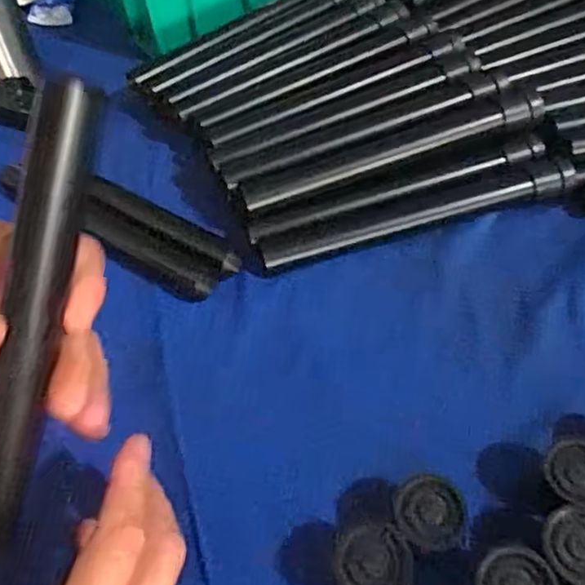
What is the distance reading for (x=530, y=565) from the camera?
0.956 feet

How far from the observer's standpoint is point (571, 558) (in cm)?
29.3

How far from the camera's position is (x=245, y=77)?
1.817 ft

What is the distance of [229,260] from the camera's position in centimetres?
46.1

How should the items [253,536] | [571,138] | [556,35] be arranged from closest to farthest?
[253,536], [571,138], [556,35]

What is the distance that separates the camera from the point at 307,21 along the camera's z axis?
0.590m

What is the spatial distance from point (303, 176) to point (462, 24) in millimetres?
257

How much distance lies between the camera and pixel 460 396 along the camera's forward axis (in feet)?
1.276

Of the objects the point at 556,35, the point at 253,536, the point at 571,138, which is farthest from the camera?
the point at 556,35

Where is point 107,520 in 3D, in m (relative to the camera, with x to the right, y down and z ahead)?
(-0.073, 0.090, 0.273)

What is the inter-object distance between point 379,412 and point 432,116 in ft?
0.778

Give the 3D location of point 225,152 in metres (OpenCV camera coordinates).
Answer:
(-0.050, -0.114, 0.489)

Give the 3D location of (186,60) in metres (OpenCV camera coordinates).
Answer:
(-0.096, -0.219, 0.570)

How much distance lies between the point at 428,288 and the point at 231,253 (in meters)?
0.145

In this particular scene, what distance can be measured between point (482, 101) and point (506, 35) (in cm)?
13.2

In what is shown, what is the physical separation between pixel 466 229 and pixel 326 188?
0.361 feet

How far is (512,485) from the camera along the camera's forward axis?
346 mm

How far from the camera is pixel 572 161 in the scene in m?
0.464

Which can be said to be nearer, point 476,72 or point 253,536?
point 253,536

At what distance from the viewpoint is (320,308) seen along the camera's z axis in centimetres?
43.9

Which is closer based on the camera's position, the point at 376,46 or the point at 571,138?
the point at 571,138

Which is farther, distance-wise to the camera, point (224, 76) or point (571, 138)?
point (224, 76)

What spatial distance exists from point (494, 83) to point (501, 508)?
0.330 meters
